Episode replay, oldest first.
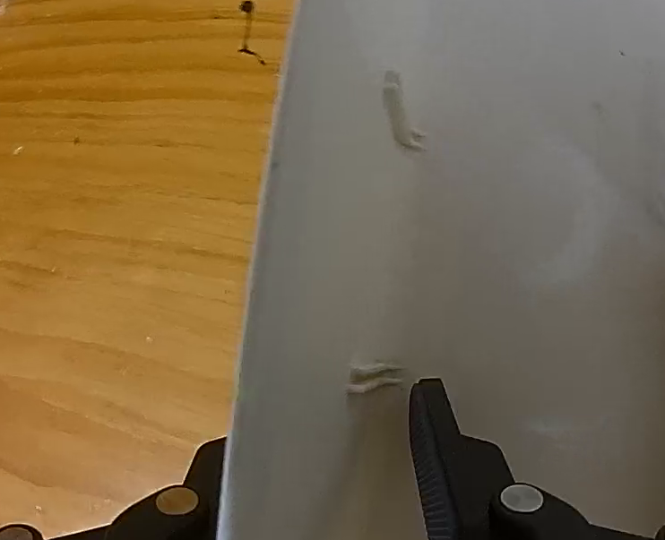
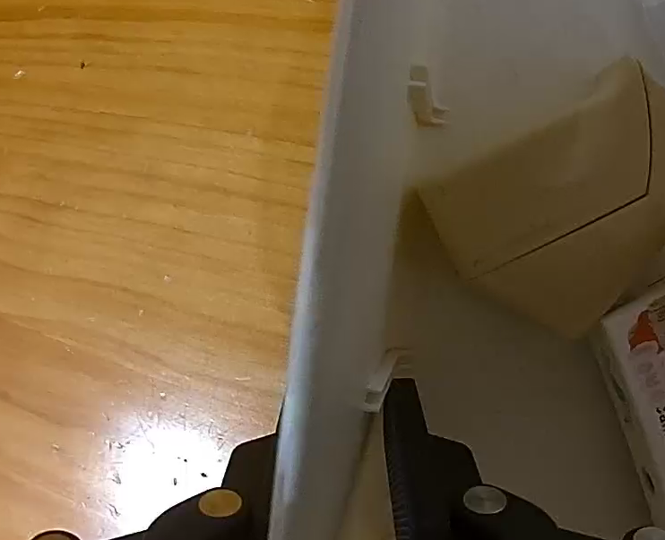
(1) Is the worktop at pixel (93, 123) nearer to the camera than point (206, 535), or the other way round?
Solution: point (206, 535)
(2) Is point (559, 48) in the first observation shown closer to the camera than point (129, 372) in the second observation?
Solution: Yes.
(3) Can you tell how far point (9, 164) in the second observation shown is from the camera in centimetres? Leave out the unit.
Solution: 19.8
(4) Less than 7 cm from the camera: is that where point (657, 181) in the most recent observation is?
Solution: No.
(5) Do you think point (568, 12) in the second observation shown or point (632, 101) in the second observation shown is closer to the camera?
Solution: point (632, 101) in the second observation shown
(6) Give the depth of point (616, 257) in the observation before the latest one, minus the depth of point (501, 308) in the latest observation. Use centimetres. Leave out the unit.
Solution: -3.9
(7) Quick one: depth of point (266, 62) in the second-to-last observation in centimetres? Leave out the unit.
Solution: 15.5
